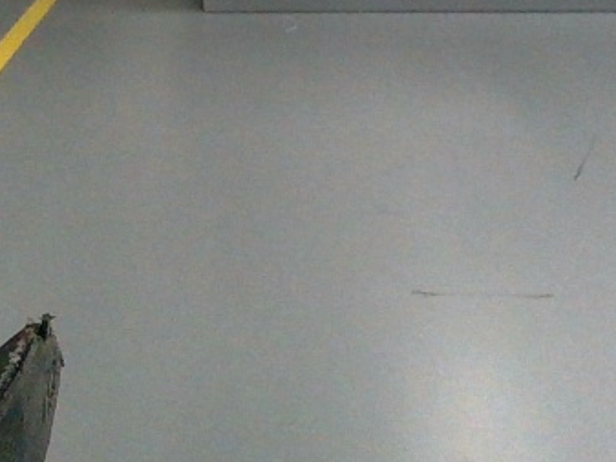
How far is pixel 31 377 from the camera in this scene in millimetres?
91

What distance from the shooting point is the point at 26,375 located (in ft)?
0.29

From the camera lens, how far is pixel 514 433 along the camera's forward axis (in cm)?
80.3

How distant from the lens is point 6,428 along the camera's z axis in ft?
0.28
